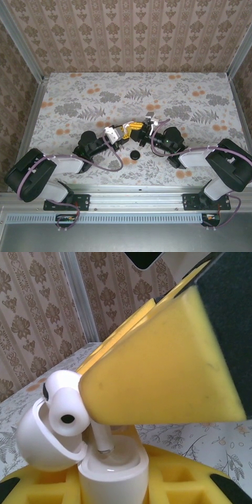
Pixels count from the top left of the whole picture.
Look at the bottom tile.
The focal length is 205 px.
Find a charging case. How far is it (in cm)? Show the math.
Pixel: (114, 475)
Edge pixels: (17, 428), (146, 487)
Size in pixels = √((146 − 17)² + (487 − 428)²) = 142 px
True size ≈ 3.9 cm
Distance from the camera = focal length × true size / size in pixels = 205 × 3.9 / 142 = 5.6 cm
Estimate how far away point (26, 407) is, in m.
0.507
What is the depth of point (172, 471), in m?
0.068
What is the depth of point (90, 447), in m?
0.064
